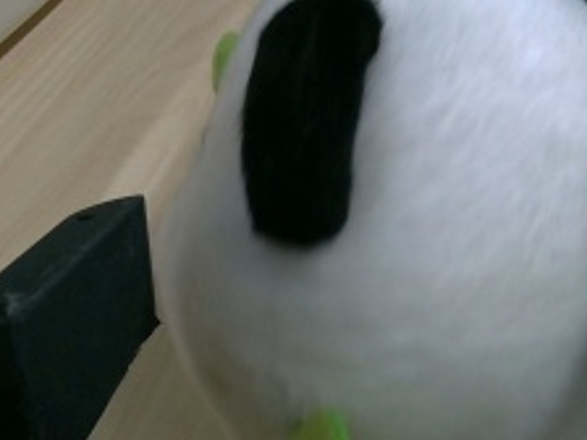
Out of the spot at (260,208) and the spot at (61,409), which one is the farther away?
Options: the spot at (260,208) | the spot at (61,409)
the spot at (260,208)
The spot at (56,417) and the spot at (260,208): distance?
Options: 27 millimetres | 42 millimetres
42 millimetres
Let me check the distance from the spot at (321,30) to the spot at (349,37).
5 millimetres.
I want the one farther from the camera, the spot at (56,417) or the spot at (305,210).
Options: the spot at (305,210) | the spot at (56,417)
the spot at (305,210)
Less than 170 millimetres between the lens and the spot at (321,30)?
Options: No | Yes
Yes
Check: the spot at (339,381) nearer than 200 millimetres to camera?
Options: Yes | No
Yes
Would the spot at (349,37) be more than 44 millimetres from the camera in this shot?
Options: No | Yes
Yes
